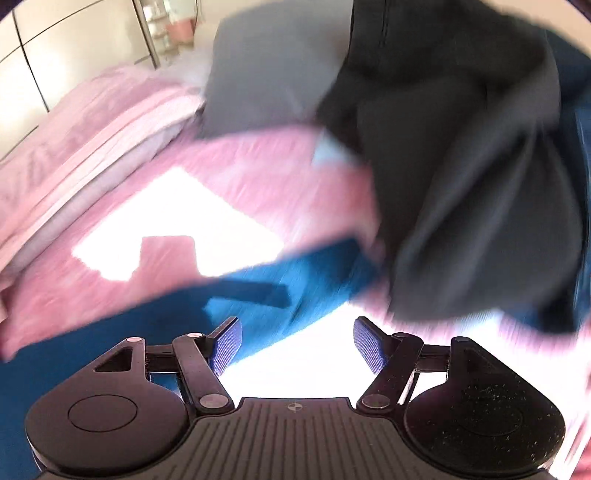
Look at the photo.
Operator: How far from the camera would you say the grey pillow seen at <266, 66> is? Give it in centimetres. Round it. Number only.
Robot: 46
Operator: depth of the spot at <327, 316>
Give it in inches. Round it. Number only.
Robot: 11
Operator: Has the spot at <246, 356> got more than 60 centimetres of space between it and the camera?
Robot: No.
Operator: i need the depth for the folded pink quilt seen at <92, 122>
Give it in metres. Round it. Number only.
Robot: 0.40
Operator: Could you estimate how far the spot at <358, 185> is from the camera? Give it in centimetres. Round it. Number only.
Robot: 40
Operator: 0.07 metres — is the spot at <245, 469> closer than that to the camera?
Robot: Yes.
